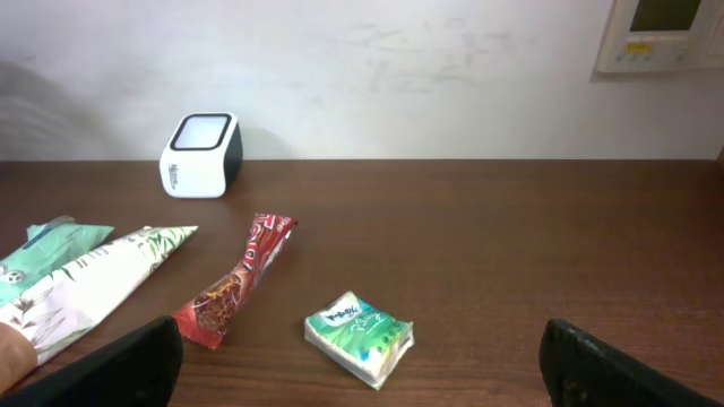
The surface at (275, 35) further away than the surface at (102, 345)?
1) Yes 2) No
1
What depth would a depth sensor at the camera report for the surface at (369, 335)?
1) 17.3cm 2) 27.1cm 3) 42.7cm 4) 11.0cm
2
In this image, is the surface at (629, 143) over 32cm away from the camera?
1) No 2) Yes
2
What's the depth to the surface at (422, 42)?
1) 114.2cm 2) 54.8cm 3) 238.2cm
2
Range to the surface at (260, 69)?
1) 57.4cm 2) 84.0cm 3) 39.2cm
1
